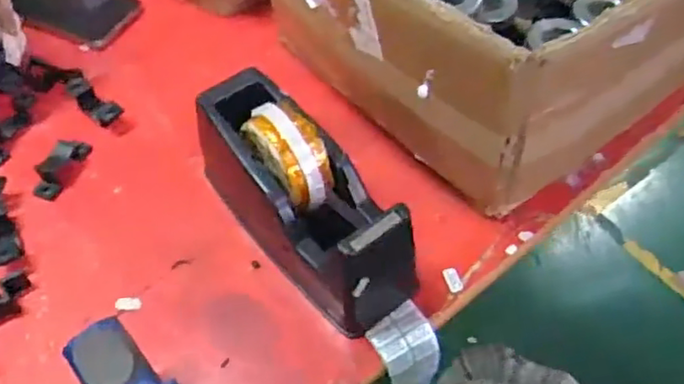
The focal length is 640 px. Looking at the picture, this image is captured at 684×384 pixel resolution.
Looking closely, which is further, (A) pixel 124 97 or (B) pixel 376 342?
(A) pixel 124 97

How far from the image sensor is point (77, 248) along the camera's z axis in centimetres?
52.5

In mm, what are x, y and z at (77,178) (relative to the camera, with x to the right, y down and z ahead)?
(-234, -12, 566)

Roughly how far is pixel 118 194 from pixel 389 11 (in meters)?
0.29

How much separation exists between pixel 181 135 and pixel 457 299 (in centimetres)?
30.2

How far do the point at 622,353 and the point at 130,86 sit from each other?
129.1 centimetres

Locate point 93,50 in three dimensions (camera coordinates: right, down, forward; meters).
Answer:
(-0.256, -0.146, 0.659)

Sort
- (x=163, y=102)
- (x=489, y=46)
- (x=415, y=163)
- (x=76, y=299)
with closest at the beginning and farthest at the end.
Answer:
(x=489, y=46) < (x=76, y=299) < (x=415, y=163) < (x=163, y=102)

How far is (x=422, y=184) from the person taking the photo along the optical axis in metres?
0.56

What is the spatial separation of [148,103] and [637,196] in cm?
132.4

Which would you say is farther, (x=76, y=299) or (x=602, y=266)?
(x=602, y=266)

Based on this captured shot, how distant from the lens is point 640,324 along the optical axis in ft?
4.78

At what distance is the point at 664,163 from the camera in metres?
1.58

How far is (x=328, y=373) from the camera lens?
0.45 meters

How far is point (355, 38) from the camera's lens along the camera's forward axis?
49.3cm

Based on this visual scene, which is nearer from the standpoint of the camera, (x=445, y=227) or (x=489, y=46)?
(x=489, y=46)

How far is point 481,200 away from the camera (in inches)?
19.92

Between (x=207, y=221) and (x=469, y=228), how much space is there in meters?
0.22

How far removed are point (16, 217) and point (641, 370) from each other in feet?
4.55

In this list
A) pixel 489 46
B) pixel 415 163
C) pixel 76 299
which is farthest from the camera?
pixel 415 163

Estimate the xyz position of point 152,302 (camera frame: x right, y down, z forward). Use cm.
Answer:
(-14.4, 8.4, 48.3)

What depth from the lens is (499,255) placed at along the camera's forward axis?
1.624 ft

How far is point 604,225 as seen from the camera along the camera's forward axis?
1436mm
